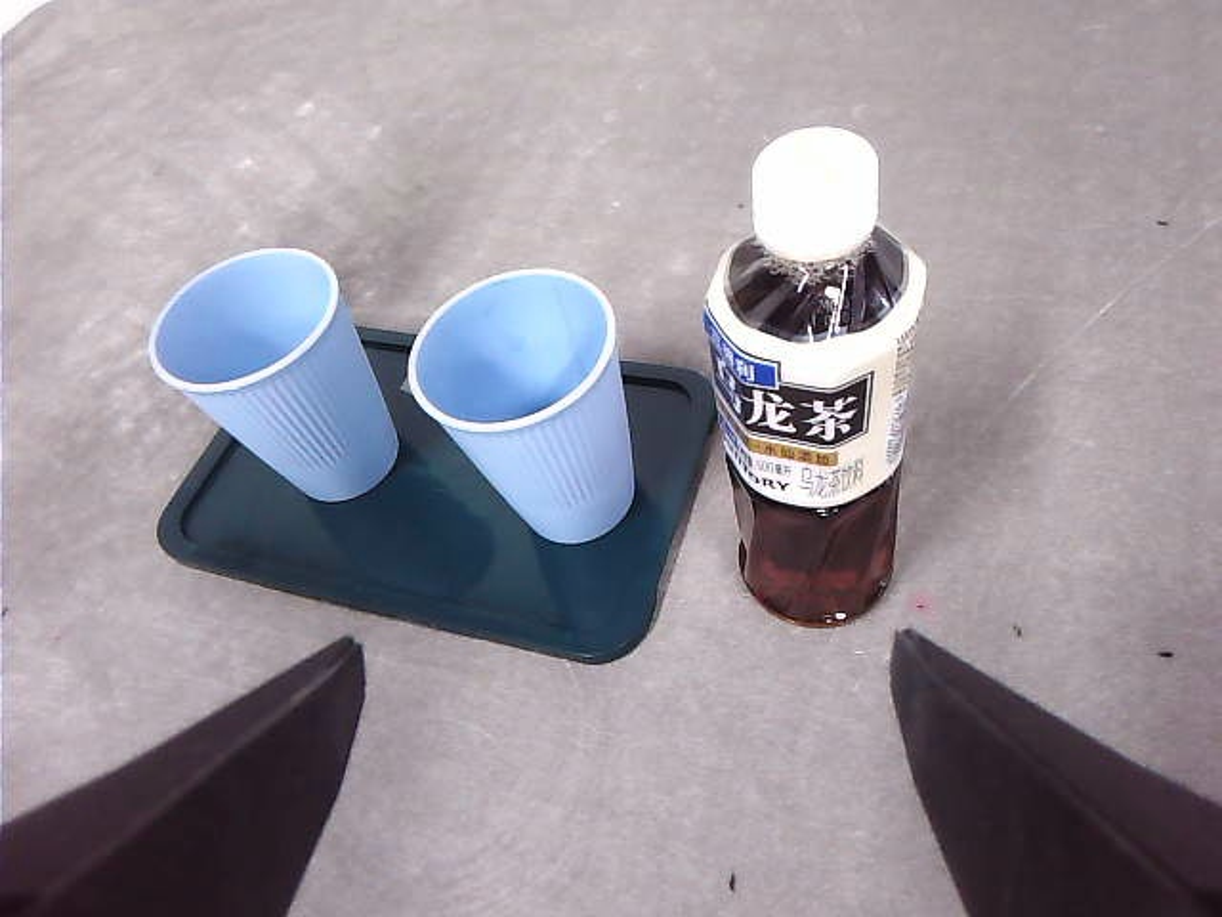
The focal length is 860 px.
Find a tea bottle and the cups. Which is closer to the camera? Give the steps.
Tea bottle: pixel (816, 402), depth ≈ 23.8 cm
Cups: pixel (277, 373), depth ≈ 35.2 cm
Comparison: 23.8 < 35.2
Closer: tea bottle
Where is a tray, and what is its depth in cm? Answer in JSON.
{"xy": [442, 554], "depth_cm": 41.0}
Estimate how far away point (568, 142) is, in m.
0.58
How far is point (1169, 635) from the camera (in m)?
0.33
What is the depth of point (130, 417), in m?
0.50
